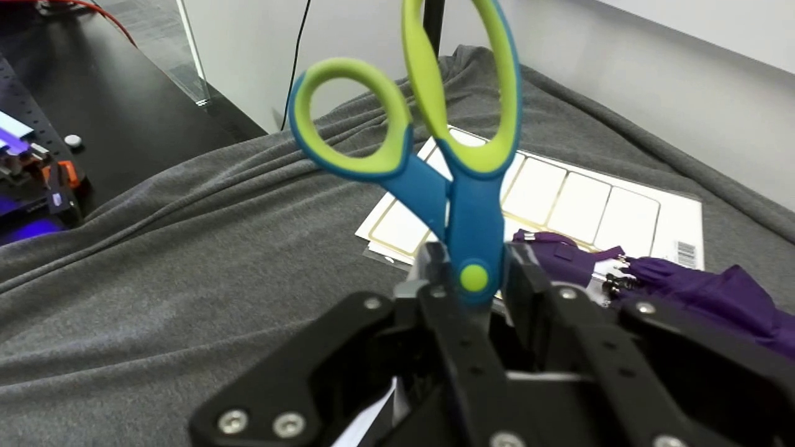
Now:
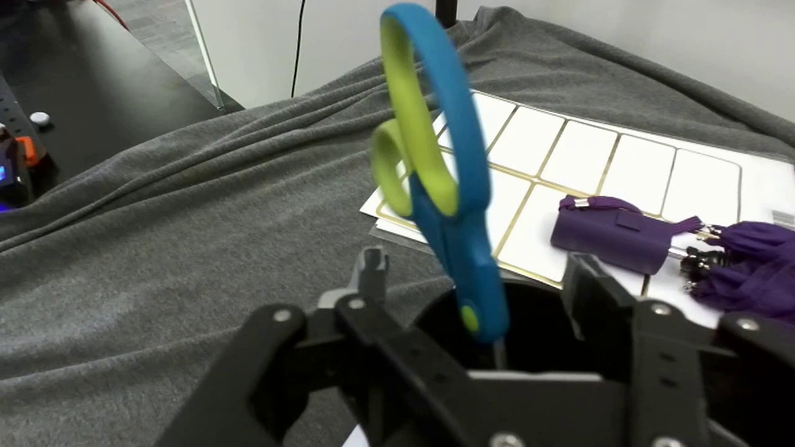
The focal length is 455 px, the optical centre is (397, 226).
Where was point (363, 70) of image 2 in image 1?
[356, 104]
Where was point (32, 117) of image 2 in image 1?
[66, 139]
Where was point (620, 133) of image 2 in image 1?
[568, 170]
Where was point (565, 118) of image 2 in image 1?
[525, 155]
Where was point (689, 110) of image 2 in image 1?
[627, 151]
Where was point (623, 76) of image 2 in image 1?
[576, 117]
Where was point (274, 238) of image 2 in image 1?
[285, 256]
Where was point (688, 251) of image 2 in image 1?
[607, 276]
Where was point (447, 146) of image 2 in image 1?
hidden
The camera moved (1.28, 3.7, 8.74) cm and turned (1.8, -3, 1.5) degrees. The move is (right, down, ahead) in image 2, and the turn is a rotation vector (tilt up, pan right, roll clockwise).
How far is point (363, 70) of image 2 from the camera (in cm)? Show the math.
Same point in image 1: (356, 104)
Lens distortion: small
Without the rotation = (356, 104) rotated by (-1.8, 3, -1.5) degrees = (377, 120)
Shift in y = 120 - 70 = 50 px
Pixels from centre = 120 - 226 = -106 px
Depth = (focal length * move down - pixels from centre * move ahead) / shift = (455 * 3.7 - (-106) * 8.74) / 50 = (1683.5 - (-926.44)) / 50 = 2609.94 / 50 = 52.2 cm
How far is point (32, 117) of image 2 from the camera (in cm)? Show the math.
Same point in image 1: (66, 139)
Lens distortion: small
Without the rotation = (66, 139) rotated by (-1.8, 3, -1.5) degrees = (101, 165)
Shift in x = 101 - 32 = 69 px
Pixels from centre = 101 - 397 = -296 px
Depth = (focal length * move right - pixels from centre * move ahead) / shift = (455 * 1.28 - (-296) * 8.74) / 69 = (582.4 - (-2587.04)) / 69 = 3169.44 / 69 = 45.9 cm
